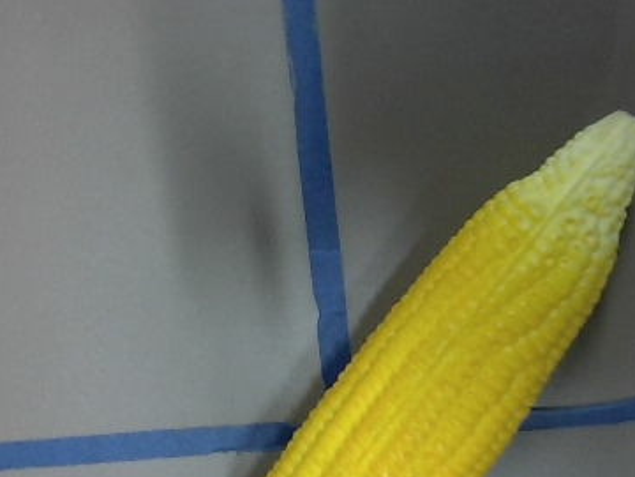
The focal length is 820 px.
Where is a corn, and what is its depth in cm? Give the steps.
Pixel: (388, 456)
Edge pixels: (366, 341), (507, 445)
Span in pixels = √((507 - 366)² + (445 - 341)²) = 175 px
Physical span ≈ 4.9 cm
Depth = focal length × physical span / span in pixels = 820 × 4.9 / 175 = 23.0 cm
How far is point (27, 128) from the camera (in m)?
0.25
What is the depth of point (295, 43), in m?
0.25
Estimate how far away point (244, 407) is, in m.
0.27
